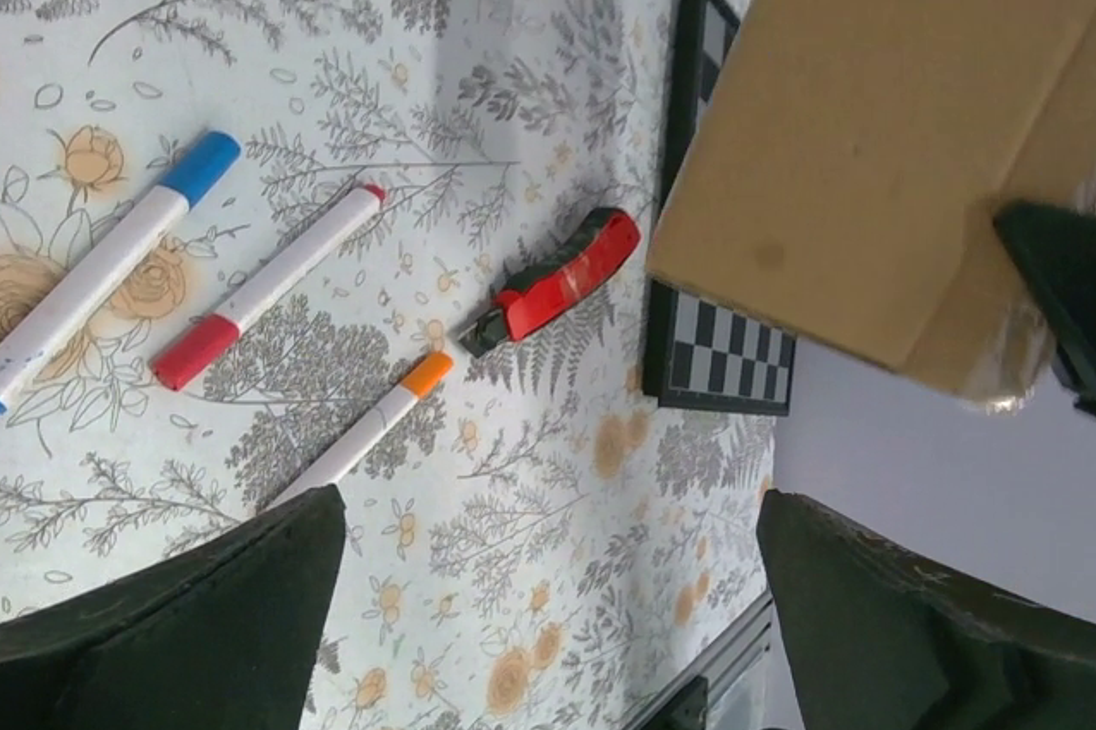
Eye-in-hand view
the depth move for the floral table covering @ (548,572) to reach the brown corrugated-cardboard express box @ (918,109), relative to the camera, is closer
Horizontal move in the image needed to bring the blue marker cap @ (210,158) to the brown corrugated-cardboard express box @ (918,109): right.
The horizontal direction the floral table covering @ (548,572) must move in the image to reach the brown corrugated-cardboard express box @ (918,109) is right.
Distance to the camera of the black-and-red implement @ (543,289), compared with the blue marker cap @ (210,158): farther.
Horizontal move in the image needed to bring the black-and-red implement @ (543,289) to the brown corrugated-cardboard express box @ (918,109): right.
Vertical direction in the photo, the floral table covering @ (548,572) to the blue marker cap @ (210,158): up.
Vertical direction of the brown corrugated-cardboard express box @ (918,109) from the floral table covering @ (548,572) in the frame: up
